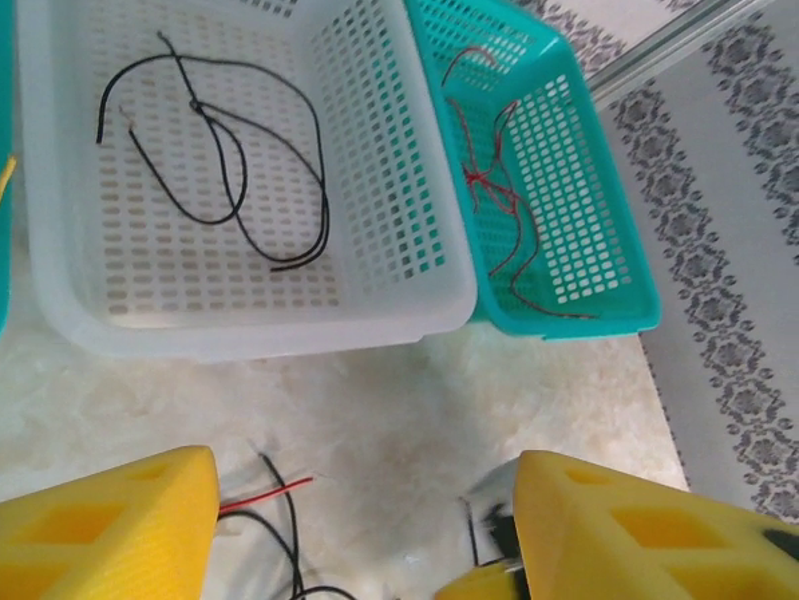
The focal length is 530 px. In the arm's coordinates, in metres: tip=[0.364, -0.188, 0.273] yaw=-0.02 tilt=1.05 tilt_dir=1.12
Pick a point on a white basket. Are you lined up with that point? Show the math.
White basket: pixel (137, 281)
Where the gripper would land if it went straight down: (84, 512)
Error right in the image ~ 0.000 m
Error up in the image ~ 0.135 m
Image right, in the arm's axes = (cos(yaw), sin(yaw)) = (cos(-0.02), sin(-0.02)) = (1.000, -0.020)
Image up, in the arm's axes = (-sin(yaw), cos(yaw)) = (0.020, 1.000)
Move = error right * image right + error up * image up = 0.000 * (1.000, -0.020) + 0.135 * (0.020, 1.000) = (0.003, 0.135) m
New position = tip + move = (0.364, -0.188) + (0.003, 0.135) = (0.367, -0.053) m
Length of the move = sqrt(0.003**2 + 0.135**2) = 0.135 m
Lined up (within 0.02 m)? 0.135 >= 0.02, so no
